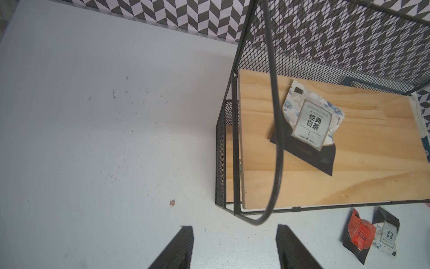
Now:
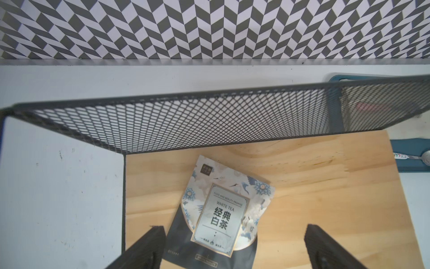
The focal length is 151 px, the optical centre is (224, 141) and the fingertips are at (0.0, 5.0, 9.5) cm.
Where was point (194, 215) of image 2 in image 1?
[293, 118]
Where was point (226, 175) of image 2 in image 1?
[313, 97]
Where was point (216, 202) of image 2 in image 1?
[310, 111]
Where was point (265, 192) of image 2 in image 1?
[339, 113]
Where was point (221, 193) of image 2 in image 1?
[312, 106]
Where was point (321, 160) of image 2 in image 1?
[369, 105]
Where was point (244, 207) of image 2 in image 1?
[329, 117]
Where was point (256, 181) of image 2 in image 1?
[333, 105]
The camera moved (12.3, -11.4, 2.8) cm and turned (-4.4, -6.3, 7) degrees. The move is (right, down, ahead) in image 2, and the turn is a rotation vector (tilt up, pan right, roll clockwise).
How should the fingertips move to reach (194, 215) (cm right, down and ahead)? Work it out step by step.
Same point in image 1: (293, 118)
Lens distortion: small
Without the rotation = (293, 118) rotated by (4.4, 6.3, -7) degrees = (311, 94)
Disparity in y = 94 - 215 = -121 px
Pixels from centre = 94 - 141 = -47 px
Depth = (focal length * move down - pixels from centre * move ahead) / disparity = (151 * (-11.4) - (-47) * 2.8) / (-121) = (-1721.4 - (-131.6)) / (-121) = -1589.8 / (-121) = 13.1 cm
Right of the camera ≈ -2.6 cm
Down from the camera ≈ 6.0 cm
From the fingertips = (right, down, depth) - fingertips = (-2.6, 6.0, 13.1) - (0.0, 5.0, 9.5) = (-2.6, 1.0, 3.6) cm
Is that point where the fingertips would close? no
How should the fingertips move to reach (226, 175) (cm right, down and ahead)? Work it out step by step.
Same point in image 1: (313, 97)
Lens distortion: small
Without the rotation = (313, 97) rotated by (4.4, 6.3, -7) degrees = (333, 67)
Disparity in y = 67 - 175 = -108 px
Pixels from centre = 67 - 141 = -74 px
Depth = (focal length * move down - pixels from centre * move ahead) / disparity = (151 * (-11.4) - (-74) * 2.8) / (-108) = (-1721.4 - (-207.2)) / (-108) = -1514.2 / (-108) = 14.0 cm
Right of the camera ≈ 0.2 cm
Down from the camera ≈ 3.0 cm
From the fingertips = (right, down, depth) - fingertips = (0.2, 3.0, 14.0) - (0.0, 5.0, 9.5) = (0.2, -2.0, 4.5) cm
Is that point where the fingertips would close? no
